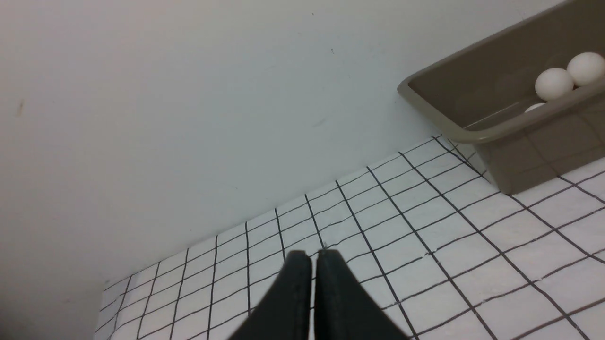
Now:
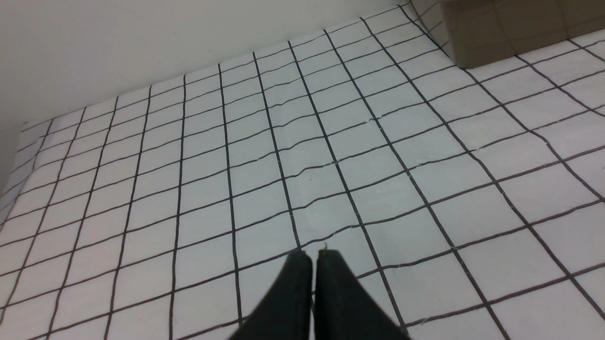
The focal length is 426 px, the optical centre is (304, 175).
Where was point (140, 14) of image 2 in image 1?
[205, 176]
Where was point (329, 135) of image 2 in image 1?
[387, 273]
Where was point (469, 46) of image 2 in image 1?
[509, 173]
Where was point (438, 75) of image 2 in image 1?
[485, 203]
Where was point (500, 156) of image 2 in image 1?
[565, 286]
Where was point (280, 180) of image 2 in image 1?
hidden
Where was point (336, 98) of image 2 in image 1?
[388, 234]
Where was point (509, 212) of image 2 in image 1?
out of view
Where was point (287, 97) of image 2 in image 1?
[341, 237]
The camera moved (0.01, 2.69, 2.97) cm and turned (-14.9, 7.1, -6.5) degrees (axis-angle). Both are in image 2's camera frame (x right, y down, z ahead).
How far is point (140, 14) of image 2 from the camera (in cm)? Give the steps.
Match in image 1: (205, 176)
Lens distortion: small
Corrected for the turn = (205, 176) rotated by (14.9, -7.1, 6.5) degrees = (149, 45)
Parallax in y = 45 − 14 = 31 px
Pixels from centre = 45 − 175 = -130 px
Depth = (focal length × move down − pixels from centre × move ahead) / parallax = (426 × 2.69 − (-130) × 2.97) / 31 = (1145.94 − (-386.1)) / 31 = 1532.04 / 31 = 49.4 cm
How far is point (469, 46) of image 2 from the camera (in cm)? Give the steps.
Match in image 1: (509, 173)
Lens distortion: small
Corrected for the turn = (509, 173) rotated by (14.9, -7.1, 6.5) degrees = (457, 83)
Parallax in y = 83 − 46 = 37 px
Pixels from centre = 83 − 175 = -92 px
Depth = (focal length × move down − pixels from centre × move ahead) / parallax = (426 × 2.69 − (-92) × 2.97) / 37 = (1145.94 − (-273.24)) / 37 = 1419.18 / 37 = 38.4 cm
